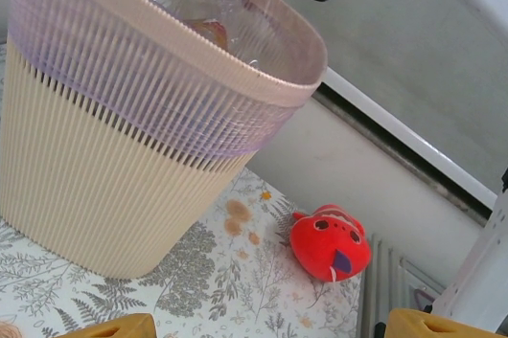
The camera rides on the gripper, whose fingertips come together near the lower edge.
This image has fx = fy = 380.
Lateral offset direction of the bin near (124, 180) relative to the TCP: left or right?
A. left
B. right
A. left
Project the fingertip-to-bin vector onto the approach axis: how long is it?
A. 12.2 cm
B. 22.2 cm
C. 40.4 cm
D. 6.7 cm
B. 22.2 cm
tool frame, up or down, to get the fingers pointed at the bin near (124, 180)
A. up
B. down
B. down
